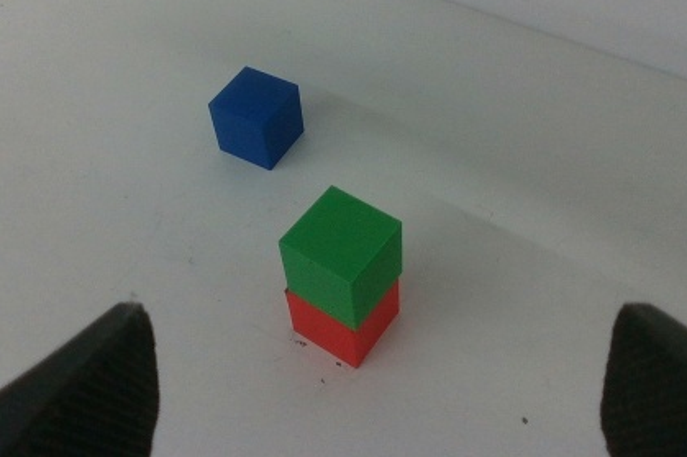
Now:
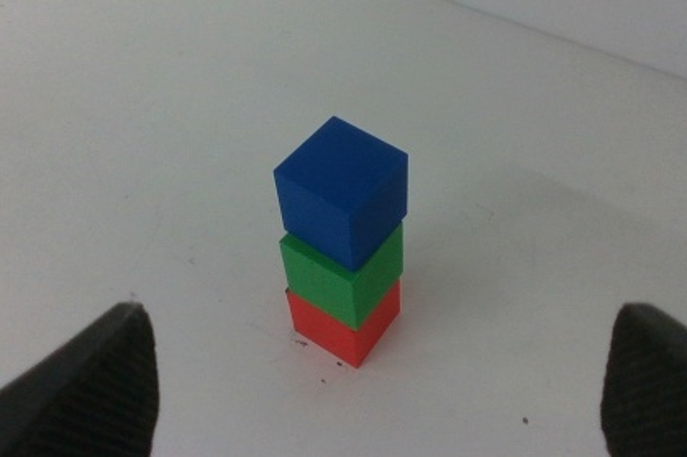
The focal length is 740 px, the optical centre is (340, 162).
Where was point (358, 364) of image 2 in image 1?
[357, 364]
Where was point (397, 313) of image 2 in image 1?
[396, 313]
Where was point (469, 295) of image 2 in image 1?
[469, 295]
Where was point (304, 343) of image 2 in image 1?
[303, 343]
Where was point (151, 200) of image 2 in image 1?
[150, 200]
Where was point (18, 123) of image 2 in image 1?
[18, 123]
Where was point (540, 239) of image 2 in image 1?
[540, 239]
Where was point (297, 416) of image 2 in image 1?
[296, 417]
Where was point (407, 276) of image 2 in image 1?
[406, 275]
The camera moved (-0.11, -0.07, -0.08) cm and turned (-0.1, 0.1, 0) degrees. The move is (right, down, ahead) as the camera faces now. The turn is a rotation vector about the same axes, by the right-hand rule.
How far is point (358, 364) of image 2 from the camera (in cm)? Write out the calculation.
Same point in image 1: (357, 364)
Lens distortion: small
Without the rotation = (357, 364) rotated by (0.1, -0.1, 0) degrees = (356, 363)
Disparity in x = 356 - 358 = -2 px, too small to triangulate
Depth by eye: about 46.1 cm
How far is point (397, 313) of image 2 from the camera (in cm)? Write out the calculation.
Same point in image 1: (396, 313)
Lens distortion: small
Without the rotation = (396, 313) rotated by (0.1, -0.1, 0) degrees = (395, 312)
Disparity in x = 395 - 397 = -2 px, too small to triangulate
Depth by eye: about 48.3 cm
